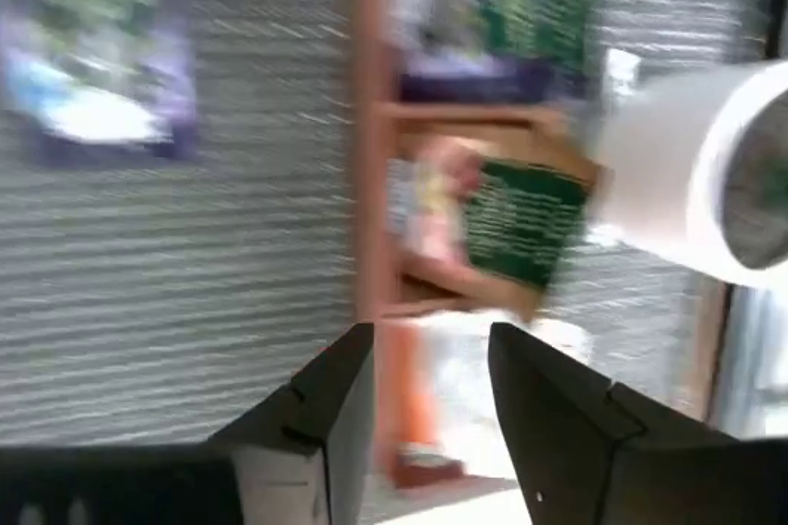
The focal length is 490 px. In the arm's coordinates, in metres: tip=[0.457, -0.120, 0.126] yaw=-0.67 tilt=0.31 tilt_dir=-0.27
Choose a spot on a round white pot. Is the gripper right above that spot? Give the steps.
Round white pot: at (681, 168)
Where the gripper would land: (360, 258)
Gap right in the picture ≈ 0.133 m
Gap up in the picture ≈ 0.032 m
Picture right, in the arm's axes = (cos(yaw), sin(yaw)) = (cos(-0.67), sin(-0.67)) = (0.784, -0.621)
Picture up, in the arm's axes = (-sin(yaw), cos(yaw)) = (0.621, 0.784)
Move = gap right × picture right + gap up × picture up = 0.133 × (0.784, -0.621) + 0.032 × (0.621, 0.784) = (0.124, -0.058) m
Goal = tip + move = (0.457, -0.120) + (0.124, -0.058) = (0.581, -0.178) m
Length of the move = √(0.124² + (-0.058)²) = 0.137 m
Lined up (within 0.02 m)? 0.137 ≥ 0.02, so no
